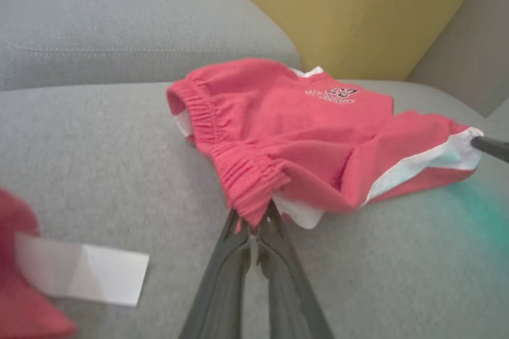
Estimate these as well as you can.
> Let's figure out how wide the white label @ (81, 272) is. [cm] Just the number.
2.5
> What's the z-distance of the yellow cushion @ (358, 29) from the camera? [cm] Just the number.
49.1
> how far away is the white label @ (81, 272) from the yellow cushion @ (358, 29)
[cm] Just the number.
59.6
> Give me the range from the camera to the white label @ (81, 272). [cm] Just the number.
11.7
